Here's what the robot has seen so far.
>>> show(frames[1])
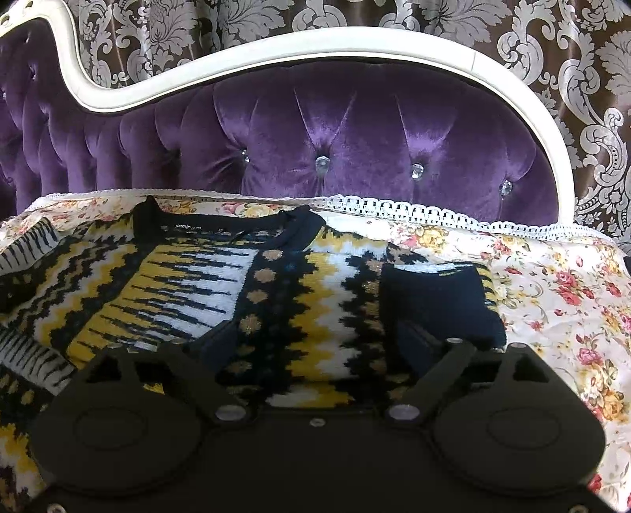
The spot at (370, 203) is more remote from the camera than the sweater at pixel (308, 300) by 11.2 centimetres.
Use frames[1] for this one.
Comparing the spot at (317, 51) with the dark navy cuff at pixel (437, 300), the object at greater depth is the spot at (317, 51).
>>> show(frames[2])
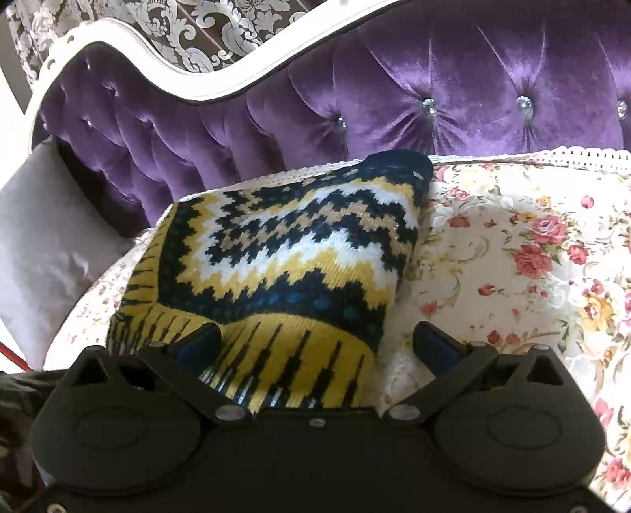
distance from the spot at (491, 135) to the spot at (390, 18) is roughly 13.2 centimetres
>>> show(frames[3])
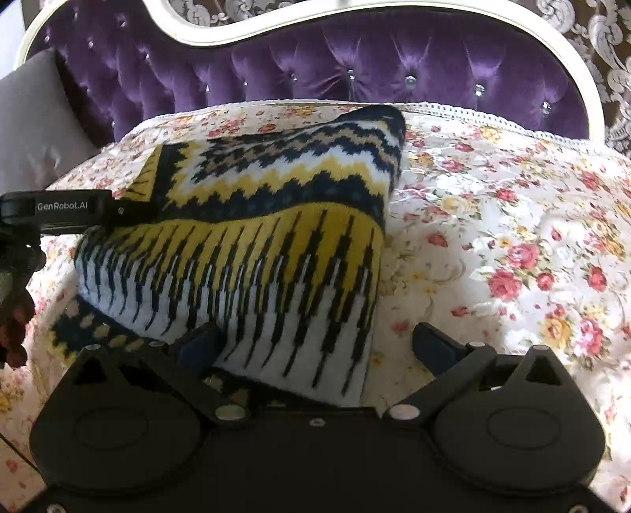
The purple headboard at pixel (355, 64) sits 33.9 centimetres from the camera.
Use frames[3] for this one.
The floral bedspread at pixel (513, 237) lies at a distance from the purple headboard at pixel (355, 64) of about 31.5 centimetres.
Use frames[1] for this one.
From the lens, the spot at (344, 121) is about 25.5 centimetres away.
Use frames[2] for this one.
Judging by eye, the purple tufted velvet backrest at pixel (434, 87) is 19.5 centimetres from the camera.
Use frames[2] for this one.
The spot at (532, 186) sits 16.2 centimetres from the camera.
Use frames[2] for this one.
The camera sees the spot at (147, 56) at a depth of 35.8 centimetres.
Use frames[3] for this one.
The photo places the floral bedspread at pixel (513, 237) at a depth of 17.5 centimetres.
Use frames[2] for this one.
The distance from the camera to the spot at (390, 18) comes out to 18.2 centimetres.
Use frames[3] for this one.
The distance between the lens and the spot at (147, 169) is 19.9 centimetres.
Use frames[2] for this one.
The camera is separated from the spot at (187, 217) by 22.3 centimetres.
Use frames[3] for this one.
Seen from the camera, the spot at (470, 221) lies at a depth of 19.1 centimetres.
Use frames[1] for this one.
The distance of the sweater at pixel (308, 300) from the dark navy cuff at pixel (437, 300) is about 7.1 centimetres.
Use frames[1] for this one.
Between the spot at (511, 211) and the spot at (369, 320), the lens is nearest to the spot at (369, 320).
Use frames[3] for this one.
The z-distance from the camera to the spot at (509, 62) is 25.0 centimetres.
